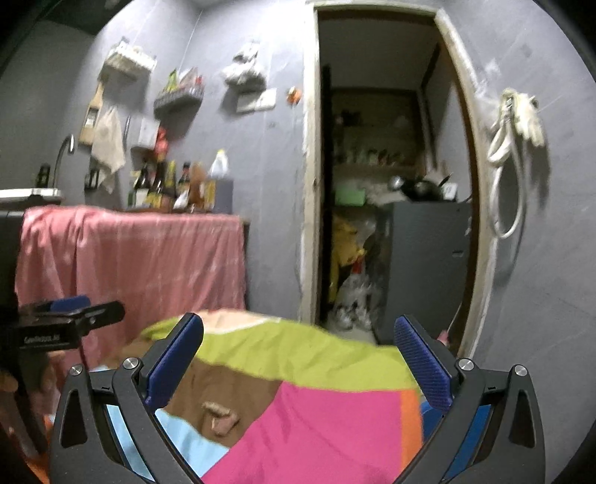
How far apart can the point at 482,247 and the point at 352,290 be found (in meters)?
1.068

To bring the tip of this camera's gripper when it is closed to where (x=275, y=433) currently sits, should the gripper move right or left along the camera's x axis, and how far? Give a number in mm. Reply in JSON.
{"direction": "left", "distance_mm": 23}

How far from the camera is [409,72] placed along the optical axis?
1369mm

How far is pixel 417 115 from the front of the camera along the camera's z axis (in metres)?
1.651

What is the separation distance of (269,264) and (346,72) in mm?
1833

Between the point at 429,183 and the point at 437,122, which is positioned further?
the point at 437,122

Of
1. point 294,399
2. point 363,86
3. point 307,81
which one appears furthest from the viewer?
point 363,86

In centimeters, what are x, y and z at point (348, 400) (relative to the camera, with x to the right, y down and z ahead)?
(6.8, 19.7, 24.3)

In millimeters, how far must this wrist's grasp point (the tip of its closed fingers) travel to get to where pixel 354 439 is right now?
186

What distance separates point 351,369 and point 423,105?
87.22 inches

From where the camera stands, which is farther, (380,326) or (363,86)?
(363,86)

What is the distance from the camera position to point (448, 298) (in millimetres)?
1012

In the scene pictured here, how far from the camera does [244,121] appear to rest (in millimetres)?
816

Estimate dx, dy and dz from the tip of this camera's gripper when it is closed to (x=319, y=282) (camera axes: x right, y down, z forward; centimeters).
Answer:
(9.5, 10.5, 80.6)

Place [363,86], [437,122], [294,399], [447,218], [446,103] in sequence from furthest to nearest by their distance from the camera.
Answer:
[363,86] > [437,122] > [446,103] > [447,218] > [294,399]

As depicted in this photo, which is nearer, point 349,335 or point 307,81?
point 307,81

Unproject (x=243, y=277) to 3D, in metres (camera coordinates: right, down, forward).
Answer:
(-0.185, 0.106, 0.798)

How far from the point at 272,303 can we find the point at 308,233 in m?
0.306

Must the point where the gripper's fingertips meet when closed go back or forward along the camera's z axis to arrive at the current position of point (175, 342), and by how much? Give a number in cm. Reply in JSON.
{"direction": "back", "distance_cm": 4.6}

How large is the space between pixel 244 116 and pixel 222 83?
0.855 feet

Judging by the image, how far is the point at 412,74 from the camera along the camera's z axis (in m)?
1.392

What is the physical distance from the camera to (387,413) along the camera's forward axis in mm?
206

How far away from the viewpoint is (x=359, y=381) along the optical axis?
275 millimetres

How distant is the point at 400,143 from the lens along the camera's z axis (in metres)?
1.782

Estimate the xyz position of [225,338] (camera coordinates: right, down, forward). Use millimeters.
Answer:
(-135, 174, 400)

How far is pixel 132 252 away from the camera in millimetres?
355

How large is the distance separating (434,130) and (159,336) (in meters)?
2.140
